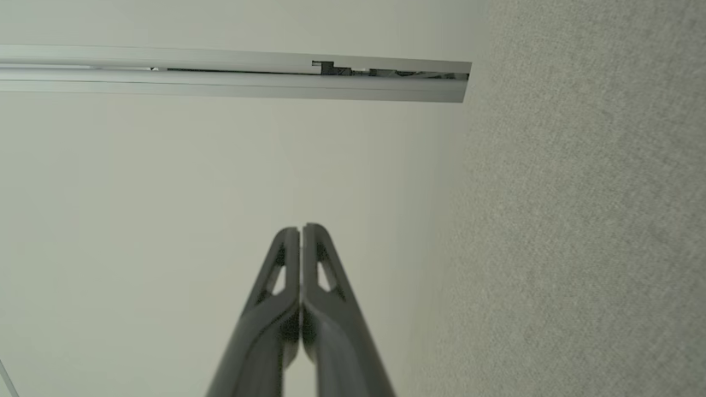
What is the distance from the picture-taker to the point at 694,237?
16.1cm

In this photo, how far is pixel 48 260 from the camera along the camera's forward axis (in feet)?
2.317

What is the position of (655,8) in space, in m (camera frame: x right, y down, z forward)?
(0.123, -0.078, 0.185)

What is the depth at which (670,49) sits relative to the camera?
0.177m

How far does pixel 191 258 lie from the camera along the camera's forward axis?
754mm

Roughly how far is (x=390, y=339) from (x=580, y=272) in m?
0.754

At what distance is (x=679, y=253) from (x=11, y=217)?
865 mm

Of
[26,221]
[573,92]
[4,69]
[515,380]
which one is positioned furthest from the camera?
[26,221]

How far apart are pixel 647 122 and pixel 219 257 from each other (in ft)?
2.298

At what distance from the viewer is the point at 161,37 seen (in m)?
0.599

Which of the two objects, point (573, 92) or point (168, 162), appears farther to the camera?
point (168, 162)

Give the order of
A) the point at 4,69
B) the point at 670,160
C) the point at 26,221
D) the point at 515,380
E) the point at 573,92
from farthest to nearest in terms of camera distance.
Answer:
the point at 26,221, the point at 4,69, the point at 515,380, the point at 573,92, the point at 670,160

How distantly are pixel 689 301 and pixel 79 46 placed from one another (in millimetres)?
721

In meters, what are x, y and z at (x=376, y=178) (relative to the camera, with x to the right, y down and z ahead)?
(0.038, -0.035, 0.727)

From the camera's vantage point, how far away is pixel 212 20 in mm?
601

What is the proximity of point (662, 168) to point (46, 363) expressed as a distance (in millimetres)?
1060

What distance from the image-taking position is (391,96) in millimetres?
676

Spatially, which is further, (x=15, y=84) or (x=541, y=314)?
(x=15, y=84)

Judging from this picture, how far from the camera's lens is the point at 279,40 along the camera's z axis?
631mm

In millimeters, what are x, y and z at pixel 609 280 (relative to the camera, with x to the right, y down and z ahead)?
(112, 36, 199)

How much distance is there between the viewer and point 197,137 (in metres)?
0.663

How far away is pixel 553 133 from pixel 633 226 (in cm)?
7.8

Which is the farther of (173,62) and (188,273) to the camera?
(188,273)
